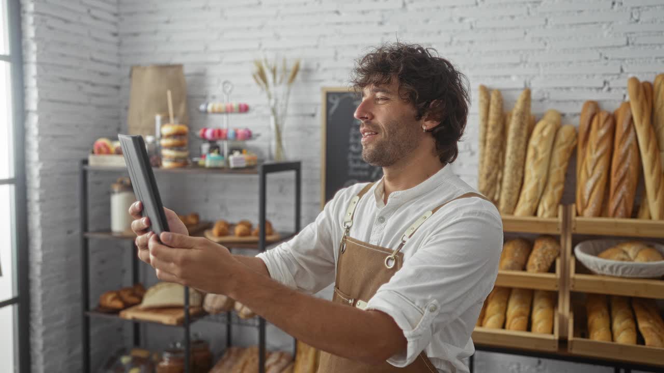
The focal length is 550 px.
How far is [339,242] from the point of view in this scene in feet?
5.70

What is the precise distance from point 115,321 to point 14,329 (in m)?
0.70

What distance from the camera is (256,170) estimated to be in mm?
2900

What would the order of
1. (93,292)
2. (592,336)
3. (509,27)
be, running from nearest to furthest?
(592,336)
(509,27)
(93,292)

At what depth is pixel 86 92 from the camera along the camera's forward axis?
3350 mm

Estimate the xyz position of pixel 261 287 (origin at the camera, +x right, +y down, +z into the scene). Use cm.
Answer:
(-14, 20, 108)

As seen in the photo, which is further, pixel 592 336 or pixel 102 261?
pixel 102 261

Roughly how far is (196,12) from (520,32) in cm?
191

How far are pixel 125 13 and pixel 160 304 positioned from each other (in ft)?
6.13

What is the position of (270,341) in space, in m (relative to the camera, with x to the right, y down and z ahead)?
(-0.38, 0.96, 3.38)

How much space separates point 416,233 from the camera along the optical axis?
1.41 m

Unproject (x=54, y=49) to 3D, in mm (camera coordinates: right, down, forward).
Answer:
(-1576, -777, 3123)

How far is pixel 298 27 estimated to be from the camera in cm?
319

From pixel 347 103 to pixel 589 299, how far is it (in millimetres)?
1594

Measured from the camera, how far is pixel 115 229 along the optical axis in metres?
3.19

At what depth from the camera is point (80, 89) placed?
3307 mm

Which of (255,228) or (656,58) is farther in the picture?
(255,228)

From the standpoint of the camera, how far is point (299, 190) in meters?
3.11

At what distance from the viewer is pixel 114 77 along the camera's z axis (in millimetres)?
3553

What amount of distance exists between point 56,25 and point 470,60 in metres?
2.32

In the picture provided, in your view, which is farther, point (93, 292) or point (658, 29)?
point (93, 292)

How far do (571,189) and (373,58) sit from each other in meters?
1.60

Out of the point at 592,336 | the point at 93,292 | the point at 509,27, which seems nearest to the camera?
the point at 592,336
